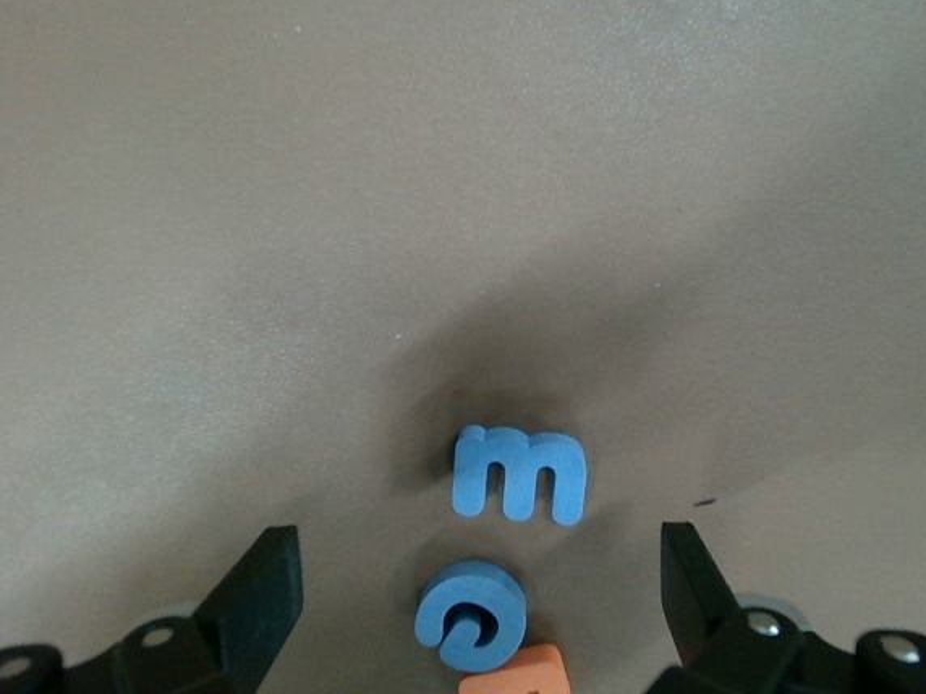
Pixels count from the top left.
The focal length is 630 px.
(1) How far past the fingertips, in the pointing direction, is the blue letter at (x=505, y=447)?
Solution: 10 mm
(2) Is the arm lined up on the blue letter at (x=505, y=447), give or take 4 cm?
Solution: Yes
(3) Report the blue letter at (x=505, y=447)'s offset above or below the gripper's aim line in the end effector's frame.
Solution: Up 21 mm
